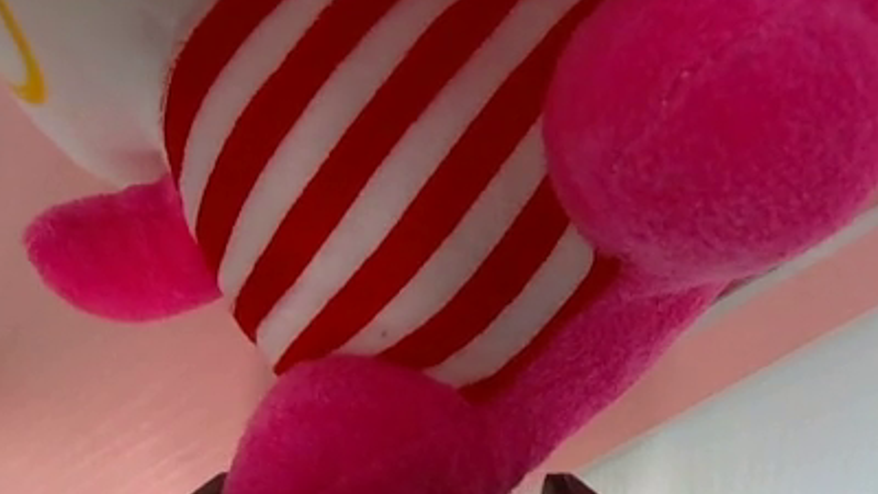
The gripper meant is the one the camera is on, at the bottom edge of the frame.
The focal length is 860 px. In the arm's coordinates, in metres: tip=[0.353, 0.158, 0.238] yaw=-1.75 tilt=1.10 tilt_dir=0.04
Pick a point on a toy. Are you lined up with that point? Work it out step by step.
Toy: at (464, 159)
Spot straight below the gripper: (395, 490)
Gap right in the image ≈ 0.026 m
Gap up in the image ≈ 0.040 m
Image right, in the arm's axes = (cos(yaw), sin(yaw)) = (cos(-1.75), sin(-1.75)) = (-0.178, -0.984)
Image up, in the arm's axes = (-sin(yaw), cos(yaw)) = (0.984, -0.178)
Move = gap right × image right + gap up × image up = 0.026 × (-0.178, -0.984) + 0.040 × (0.984, -0.178) = (0.035, -0.033) m
New position = tip + move = (0.353, 0.158) + (0.035, -0.033) = (0.388, 0.125) m
Length of the move = √(0.035² + (-0.033)²) = 0.048 m
Lined up (within 0.02 m)? 0.048 ≥ 0.02, so no
